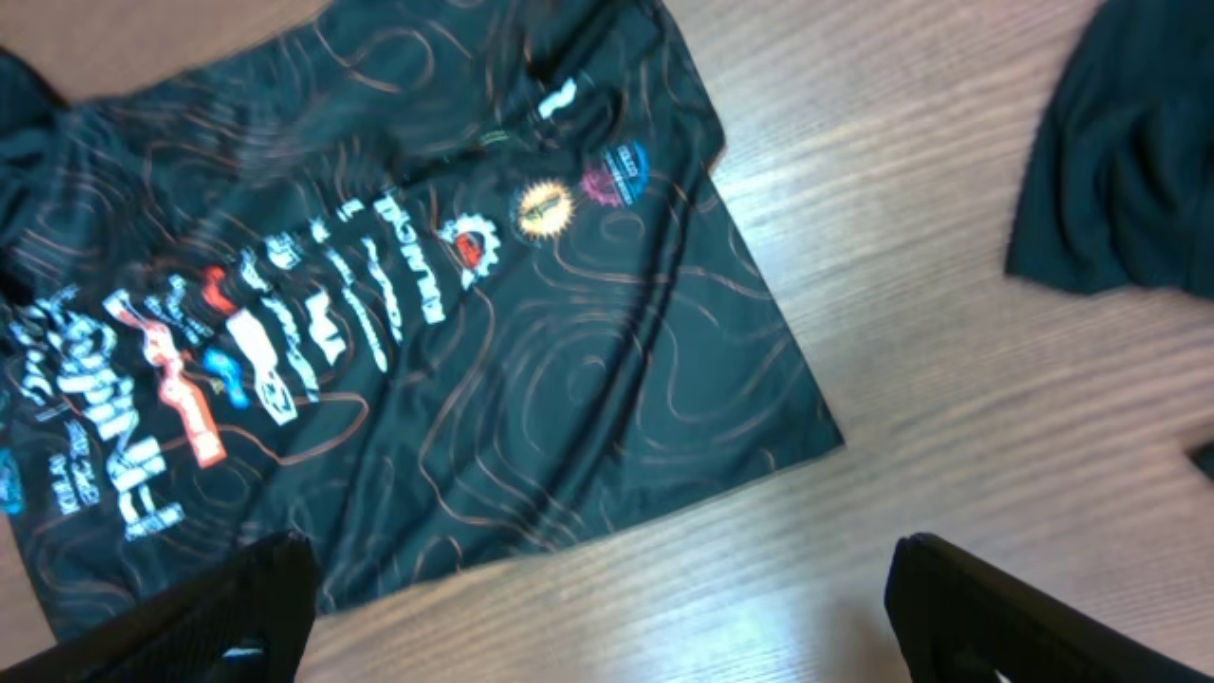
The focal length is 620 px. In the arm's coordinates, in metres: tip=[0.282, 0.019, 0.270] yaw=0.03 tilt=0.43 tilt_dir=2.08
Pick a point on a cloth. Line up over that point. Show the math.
Cloth: pixel (399, 334)
Spot straight below the gripper: (701, 377)
Gap right in the image ≈ -0.197 m
Gap up in the image ≈ 0.022 m
Image right, in the arm's axes = (cos(yaw), sin(yaw)) = (cos(0.03), sin(0.03)) = (1.000, 0.030)
Image up, in the arm's axes = (-sin(yaw), cos(yaw)) = (-0.030, 1.000)
Move = gap right * image right + gap up * image up = -0.197 * (1.000, 0.030) + 0.022 * (-0.030, 1.000) = (-0.198, 0.016) m
Goal = tip + move = (0.282, 0.019) + (-0.198, 0.016) = (0.084, 0.035) m
Length of the move = sqrt((-0.198)^2 + 0.016^2) = 0.199 m
Lined up before the move (within 0.02 m)? 0.199 >= 0.02, so no
